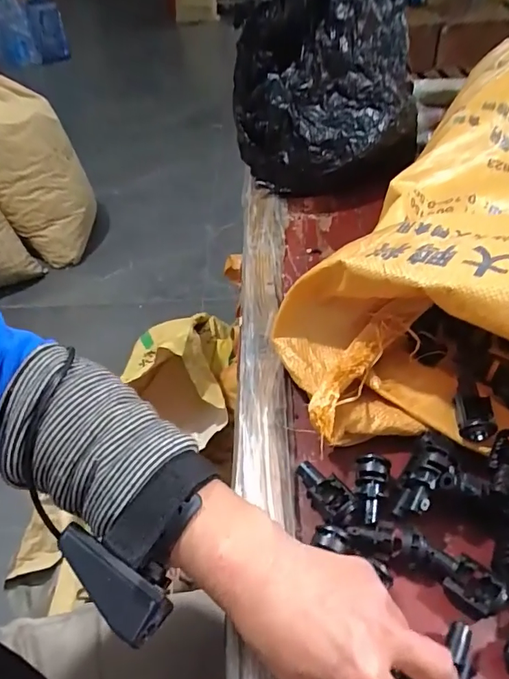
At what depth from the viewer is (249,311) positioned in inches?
19.02

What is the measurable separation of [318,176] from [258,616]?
1.902 feet

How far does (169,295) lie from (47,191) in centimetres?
58.7

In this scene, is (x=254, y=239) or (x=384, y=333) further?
(x=254, y=239)

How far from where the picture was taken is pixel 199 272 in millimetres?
1749

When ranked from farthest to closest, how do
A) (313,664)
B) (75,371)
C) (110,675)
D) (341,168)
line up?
(341,168), (110,675), (75,371), (313,664)

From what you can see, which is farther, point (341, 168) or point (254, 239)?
point (341, 168)

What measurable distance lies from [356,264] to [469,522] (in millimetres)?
213

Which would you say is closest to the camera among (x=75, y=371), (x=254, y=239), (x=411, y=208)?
(x=75, y=371)

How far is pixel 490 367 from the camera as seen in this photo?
412 millimetres

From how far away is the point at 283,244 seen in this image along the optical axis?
1.935 feet

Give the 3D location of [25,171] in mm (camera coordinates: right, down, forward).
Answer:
(-810, -590, 1704)

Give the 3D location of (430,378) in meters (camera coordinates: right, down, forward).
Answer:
(0.152, 0.034, 0.391)

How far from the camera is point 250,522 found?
0.241 m

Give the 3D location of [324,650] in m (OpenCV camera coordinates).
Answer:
(0.033, 0.146, 0.205)

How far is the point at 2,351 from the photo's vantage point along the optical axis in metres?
0.252

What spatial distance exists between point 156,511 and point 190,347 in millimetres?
650

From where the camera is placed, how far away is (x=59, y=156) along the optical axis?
5.577 feet

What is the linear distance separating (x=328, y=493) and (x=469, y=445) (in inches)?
4.62

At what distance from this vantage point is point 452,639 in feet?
0.852

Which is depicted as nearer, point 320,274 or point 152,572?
point 152,572

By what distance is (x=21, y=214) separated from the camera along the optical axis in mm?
1727

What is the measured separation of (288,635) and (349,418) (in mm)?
185
